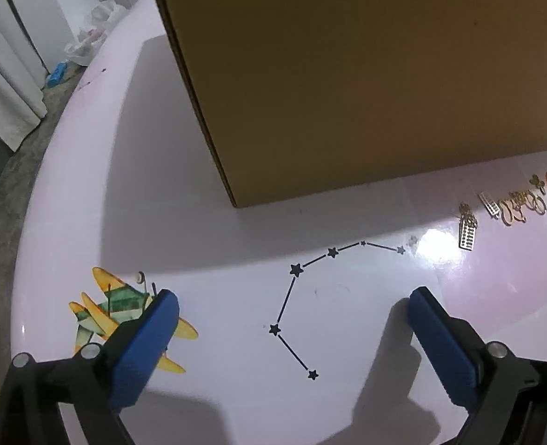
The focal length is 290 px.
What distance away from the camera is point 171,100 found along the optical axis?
0.174 m

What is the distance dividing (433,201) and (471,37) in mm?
89

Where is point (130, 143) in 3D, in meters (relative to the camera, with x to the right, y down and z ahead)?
(-0.092, -0.049, 0.160)

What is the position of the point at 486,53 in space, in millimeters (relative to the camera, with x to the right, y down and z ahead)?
(69, -55, 62)

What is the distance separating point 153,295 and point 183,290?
15 millimetres

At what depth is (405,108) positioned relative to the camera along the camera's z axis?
0.087 meters

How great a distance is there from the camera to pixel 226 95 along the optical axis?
74mm

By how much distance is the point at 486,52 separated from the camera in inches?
2.41

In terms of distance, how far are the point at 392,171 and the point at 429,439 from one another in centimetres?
12.9

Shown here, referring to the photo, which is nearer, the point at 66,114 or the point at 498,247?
the point at 498,247

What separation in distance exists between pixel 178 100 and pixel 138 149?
0.145 feet

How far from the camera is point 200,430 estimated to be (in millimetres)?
93

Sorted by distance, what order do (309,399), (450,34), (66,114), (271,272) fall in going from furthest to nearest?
(66,114) → (271,272) → (309,399) → (450,34)

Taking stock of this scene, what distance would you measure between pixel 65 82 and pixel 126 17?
1.270 metres

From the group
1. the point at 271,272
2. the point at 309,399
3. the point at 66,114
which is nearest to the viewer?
the point at 309,399

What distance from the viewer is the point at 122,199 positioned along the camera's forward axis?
14.3 cm

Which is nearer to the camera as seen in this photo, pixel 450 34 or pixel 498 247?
pixel 450 34

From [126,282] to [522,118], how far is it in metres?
0.215

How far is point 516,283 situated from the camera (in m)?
0.106

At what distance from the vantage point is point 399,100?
0.083 meters

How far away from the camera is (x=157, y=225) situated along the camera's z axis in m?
0.134

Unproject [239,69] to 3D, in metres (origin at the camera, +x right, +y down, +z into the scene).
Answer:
(-0.009, -0.039, 0.066)

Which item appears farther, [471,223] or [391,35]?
[471,223]
